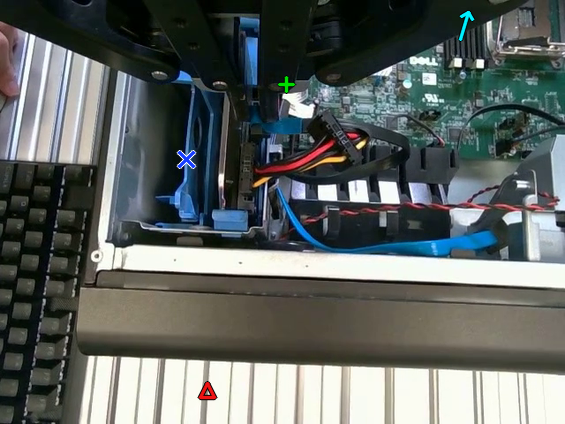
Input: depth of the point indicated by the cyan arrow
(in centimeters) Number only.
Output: 7.1
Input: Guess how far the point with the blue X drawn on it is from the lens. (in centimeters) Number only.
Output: 19.3
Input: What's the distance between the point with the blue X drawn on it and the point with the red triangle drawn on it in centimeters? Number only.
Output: 22.2
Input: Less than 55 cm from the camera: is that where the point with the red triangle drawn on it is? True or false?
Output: true
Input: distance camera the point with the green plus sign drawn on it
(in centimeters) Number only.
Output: 10.4
